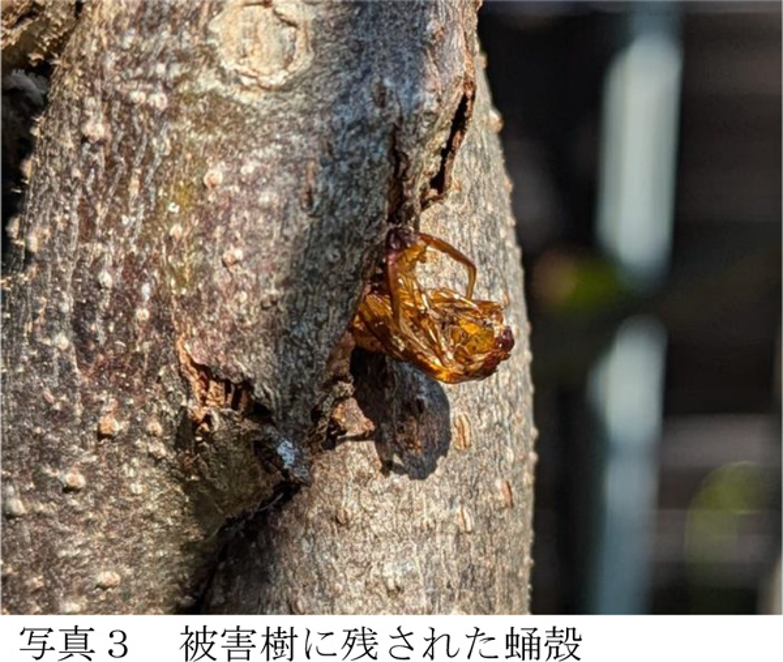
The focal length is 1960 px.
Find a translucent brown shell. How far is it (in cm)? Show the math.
Position in the image: (429, 316)
Opposite edges: (376, 273), (496, 368)
Apparent span = sqrt((496 - 376)^2 + (368 - 273)^2) = 153 px
Actual span: about 1.4 cm
Depth = focal length * actual span / apparent span = 1960 * 1.4 / 153 = 17.9 cm
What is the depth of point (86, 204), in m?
0.177
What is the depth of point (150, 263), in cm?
17.4
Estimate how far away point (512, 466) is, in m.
0.197
